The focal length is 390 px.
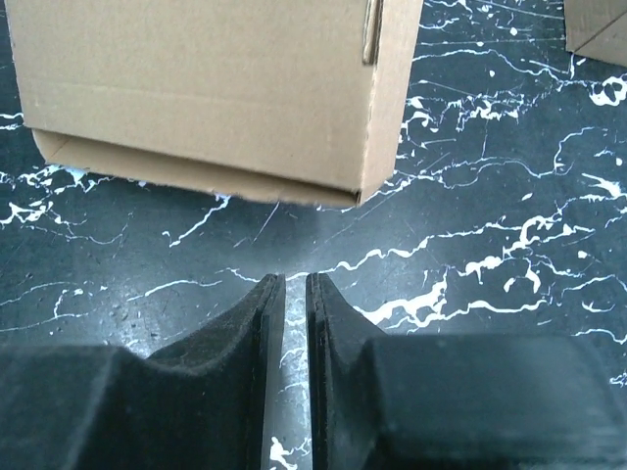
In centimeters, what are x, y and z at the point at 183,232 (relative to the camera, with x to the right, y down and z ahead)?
(-8.0, -0.4, 23.6)

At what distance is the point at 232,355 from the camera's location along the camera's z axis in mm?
71

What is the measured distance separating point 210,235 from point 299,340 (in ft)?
0.278

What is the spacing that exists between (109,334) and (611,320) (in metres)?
0.339

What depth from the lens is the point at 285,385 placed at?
9.03 inches

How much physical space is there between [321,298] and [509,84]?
28.1cm

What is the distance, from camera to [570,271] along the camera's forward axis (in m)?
0.280

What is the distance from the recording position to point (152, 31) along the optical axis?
15.5 cm

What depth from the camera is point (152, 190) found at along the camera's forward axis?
0.780 ft

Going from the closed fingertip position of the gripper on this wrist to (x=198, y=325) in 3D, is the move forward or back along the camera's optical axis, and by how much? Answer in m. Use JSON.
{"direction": "forward", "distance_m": 0.078}

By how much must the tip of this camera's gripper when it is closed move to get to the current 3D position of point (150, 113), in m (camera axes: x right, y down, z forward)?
(-0.063, -0.072, 0.018)

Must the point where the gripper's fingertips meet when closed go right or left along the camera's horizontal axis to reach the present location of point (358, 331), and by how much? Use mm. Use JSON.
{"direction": "right", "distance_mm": 18}

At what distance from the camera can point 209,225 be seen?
9.44 inches

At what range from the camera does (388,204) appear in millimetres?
264

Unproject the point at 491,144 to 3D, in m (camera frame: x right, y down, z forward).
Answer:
(0.134, -0.071, 0.289)

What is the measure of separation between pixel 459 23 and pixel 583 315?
0.244m

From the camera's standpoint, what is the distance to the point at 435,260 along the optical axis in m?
0.262

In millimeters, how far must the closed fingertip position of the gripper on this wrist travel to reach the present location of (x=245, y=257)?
97

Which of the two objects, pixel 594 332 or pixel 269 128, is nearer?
pixel 269 128

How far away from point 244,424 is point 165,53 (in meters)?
0.143

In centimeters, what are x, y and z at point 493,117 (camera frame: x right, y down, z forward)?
(13.8, -9.4, 29.5)

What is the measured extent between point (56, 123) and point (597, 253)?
0.364 m

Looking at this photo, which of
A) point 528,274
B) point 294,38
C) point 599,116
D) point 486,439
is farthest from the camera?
point 599,116

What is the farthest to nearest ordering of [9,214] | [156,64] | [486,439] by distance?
[9,214] → [156,64] → [486,439]

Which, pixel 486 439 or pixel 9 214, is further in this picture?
pixel 9 214

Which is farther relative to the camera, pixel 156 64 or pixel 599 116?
pixel 599 116

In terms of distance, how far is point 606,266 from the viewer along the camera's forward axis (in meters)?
0.286
